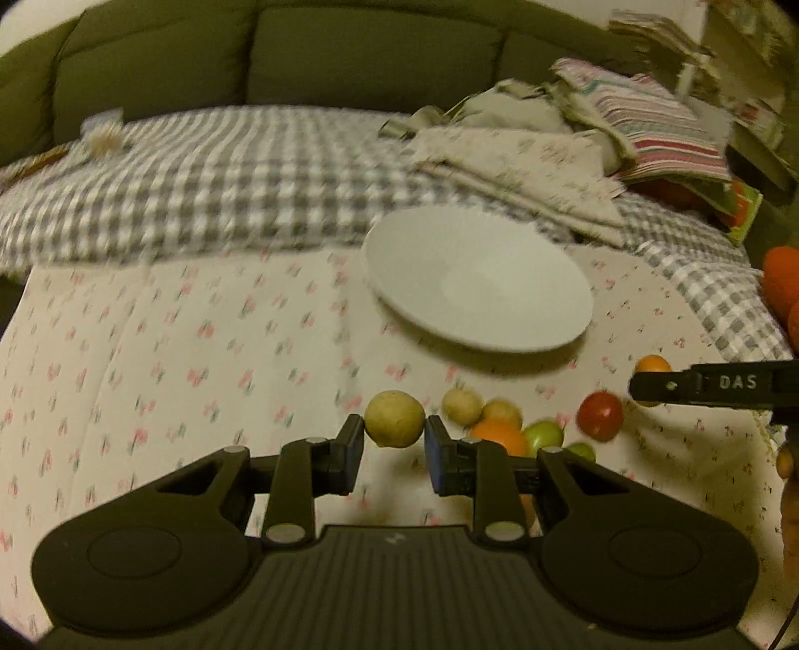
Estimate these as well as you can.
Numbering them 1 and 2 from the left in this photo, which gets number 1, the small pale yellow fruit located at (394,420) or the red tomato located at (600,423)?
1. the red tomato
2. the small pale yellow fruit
2

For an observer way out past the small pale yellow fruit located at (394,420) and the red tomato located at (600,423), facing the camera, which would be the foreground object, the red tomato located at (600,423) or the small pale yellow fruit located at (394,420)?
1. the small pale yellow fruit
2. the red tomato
2

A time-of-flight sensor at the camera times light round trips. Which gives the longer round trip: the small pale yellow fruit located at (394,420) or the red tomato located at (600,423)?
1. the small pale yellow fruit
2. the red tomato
2

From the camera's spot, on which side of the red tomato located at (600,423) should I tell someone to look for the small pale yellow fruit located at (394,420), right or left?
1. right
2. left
2

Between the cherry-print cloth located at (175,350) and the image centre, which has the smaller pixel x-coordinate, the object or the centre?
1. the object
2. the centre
1

